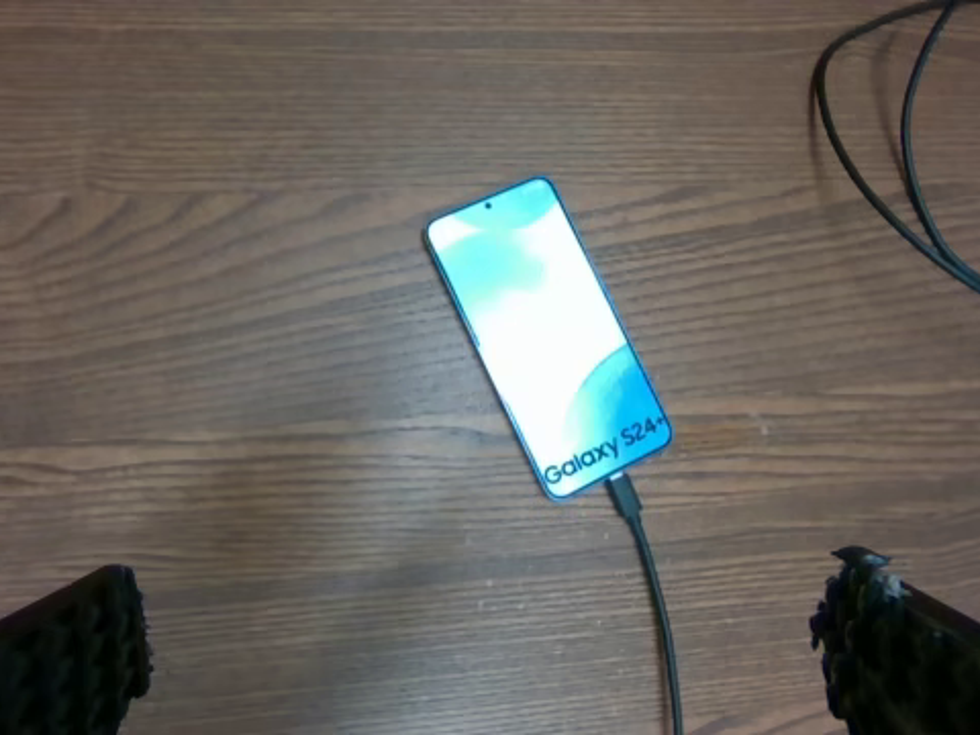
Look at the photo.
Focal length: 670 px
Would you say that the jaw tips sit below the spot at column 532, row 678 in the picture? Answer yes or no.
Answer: No.
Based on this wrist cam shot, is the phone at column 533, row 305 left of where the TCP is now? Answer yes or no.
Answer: No.
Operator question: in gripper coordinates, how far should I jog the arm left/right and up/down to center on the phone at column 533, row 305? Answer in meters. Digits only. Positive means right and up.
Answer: (0.036, -0.049)
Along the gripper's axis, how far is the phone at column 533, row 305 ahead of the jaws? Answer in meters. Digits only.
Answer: 0.252
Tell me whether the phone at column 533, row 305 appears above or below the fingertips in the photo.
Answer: Above.
